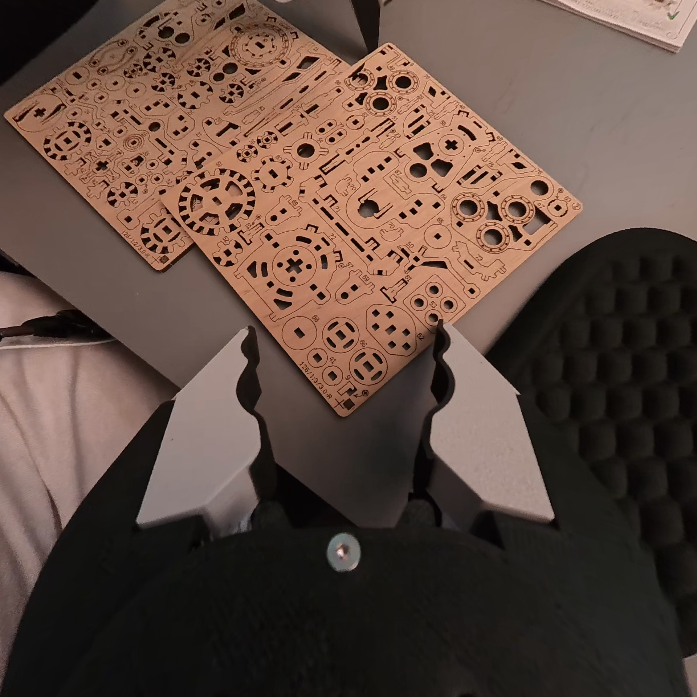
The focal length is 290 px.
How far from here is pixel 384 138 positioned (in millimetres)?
176

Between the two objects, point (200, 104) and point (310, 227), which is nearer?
point (310, 227)

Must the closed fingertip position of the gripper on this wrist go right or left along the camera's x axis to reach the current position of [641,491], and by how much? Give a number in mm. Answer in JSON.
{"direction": "right", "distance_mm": 119}

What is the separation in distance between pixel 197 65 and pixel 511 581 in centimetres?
30.0

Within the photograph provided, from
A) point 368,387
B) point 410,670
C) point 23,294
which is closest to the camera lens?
point 410,670

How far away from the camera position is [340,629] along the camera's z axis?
42 millimetres

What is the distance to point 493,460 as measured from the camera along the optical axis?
0.228 ft

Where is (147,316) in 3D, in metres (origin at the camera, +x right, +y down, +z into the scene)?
(-0.110, -0.017, 0.160)

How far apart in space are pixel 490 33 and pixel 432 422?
27.3 cm

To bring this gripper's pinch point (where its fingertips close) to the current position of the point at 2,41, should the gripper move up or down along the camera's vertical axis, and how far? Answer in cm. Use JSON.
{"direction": "up", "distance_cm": 18.8}

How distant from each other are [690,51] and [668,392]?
238 millimetres

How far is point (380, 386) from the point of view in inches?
5.72

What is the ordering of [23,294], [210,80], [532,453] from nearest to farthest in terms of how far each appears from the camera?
[532,453], [23,294], [210,80]

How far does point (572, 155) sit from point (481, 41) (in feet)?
0.340

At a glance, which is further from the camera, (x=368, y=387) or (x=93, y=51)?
(x=93, y=51)

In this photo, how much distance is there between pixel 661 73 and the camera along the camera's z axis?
187 millimetres

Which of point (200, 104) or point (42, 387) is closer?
point (42, 387)

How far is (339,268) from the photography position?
0.518 feet

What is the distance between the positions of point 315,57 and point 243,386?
0.230 m

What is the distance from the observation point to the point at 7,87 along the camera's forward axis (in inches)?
7.81

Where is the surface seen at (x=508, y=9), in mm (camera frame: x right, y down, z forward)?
(111, -235, 203)

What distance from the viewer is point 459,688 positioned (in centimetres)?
3.7

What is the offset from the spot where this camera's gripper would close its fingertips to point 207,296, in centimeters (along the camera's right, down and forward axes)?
(-7.7, -1.6, 0.8)

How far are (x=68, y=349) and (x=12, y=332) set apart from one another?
2.3 centimetres

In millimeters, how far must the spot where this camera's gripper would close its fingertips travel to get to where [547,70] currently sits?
217

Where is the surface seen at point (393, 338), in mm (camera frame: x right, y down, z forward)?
(23, -5, 150)

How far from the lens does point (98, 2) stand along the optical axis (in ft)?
0.704
